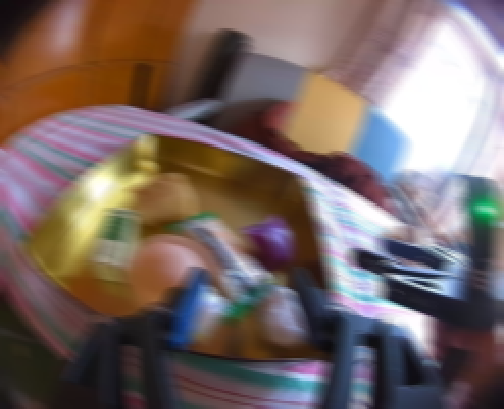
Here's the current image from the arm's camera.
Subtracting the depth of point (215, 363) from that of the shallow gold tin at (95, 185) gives 5 cm.
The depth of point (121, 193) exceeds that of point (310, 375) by 9 cm.
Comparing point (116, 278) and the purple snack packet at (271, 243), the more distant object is the purple snack packet at (271, 243).
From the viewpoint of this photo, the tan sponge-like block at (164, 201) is 19 cm away.
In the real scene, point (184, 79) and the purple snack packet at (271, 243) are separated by 138 cm, point to point.
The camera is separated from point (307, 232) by 24 cm.
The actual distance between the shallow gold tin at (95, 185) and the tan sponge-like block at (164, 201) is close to 10 cm.
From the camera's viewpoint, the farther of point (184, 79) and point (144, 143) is point (184, 79).
